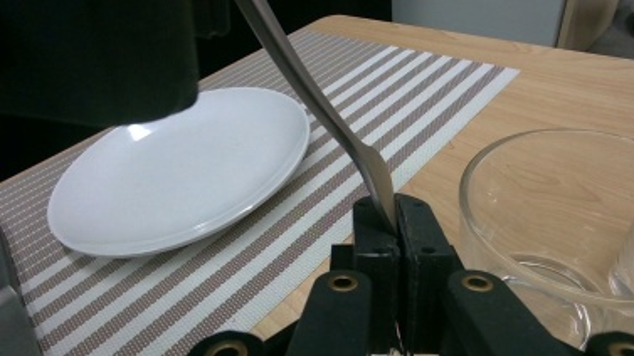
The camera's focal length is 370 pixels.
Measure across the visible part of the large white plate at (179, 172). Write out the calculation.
Physical size ≈ 19.1 cm
Opposite edges: (51, 228), (307, 120)
Size in the image = √((307 − 51)² + (228 − 120)²) = 278 px
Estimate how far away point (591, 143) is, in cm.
13.3
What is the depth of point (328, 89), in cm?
36.3
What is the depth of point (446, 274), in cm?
7.7
